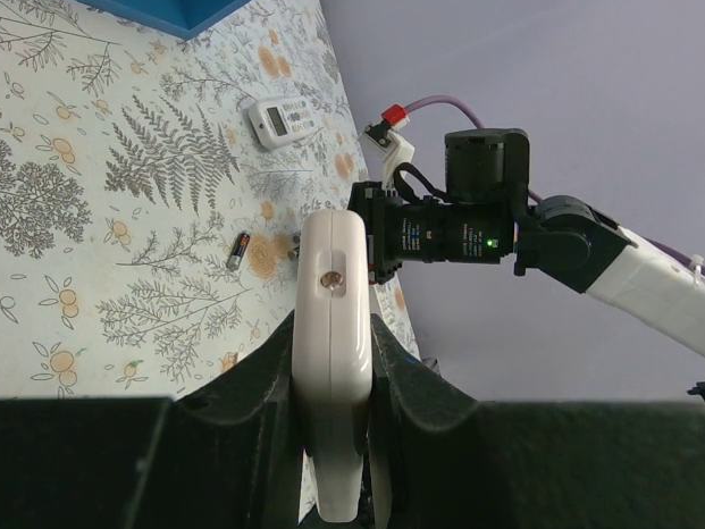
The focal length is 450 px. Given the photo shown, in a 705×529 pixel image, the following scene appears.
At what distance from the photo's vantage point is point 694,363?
2.179 feet

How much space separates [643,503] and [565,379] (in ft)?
2.622

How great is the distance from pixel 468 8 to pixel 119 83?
0.610m

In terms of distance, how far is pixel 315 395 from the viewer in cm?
9.0

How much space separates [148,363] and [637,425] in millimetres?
300

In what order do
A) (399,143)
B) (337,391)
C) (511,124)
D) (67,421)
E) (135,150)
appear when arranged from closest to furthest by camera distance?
1. (67,421)
2. (337,391)
3. (135,150)
4. (399,143)
5. (511,124)

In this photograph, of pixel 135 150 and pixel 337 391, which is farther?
pixel 135 150

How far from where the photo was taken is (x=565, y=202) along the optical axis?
1.299ft

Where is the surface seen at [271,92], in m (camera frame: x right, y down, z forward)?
(-0.096, -0.205, 0.528)

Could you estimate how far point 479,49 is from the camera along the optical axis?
0.725 m

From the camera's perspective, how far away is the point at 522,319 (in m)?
0.750

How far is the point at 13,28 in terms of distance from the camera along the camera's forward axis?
0.851 ft

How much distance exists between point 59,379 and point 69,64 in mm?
205

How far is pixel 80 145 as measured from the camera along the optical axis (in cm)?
28.0

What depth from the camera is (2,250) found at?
22.4 centimetres

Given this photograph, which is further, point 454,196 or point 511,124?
point 511,124

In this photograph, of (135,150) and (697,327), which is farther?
(697,327)

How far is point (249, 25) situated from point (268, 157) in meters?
0.171

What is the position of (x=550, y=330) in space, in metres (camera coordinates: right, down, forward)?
(0.324, 0.109, 0.735)

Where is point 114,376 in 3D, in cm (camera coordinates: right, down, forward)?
(-14.4, 6.7, 26.2)

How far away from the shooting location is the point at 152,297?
0.990 feet

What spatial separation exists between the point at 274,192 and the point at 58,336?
0.277m

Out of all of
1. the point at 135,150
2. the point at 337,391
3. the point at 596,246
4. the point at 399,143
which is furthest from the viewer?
the point at 399,143
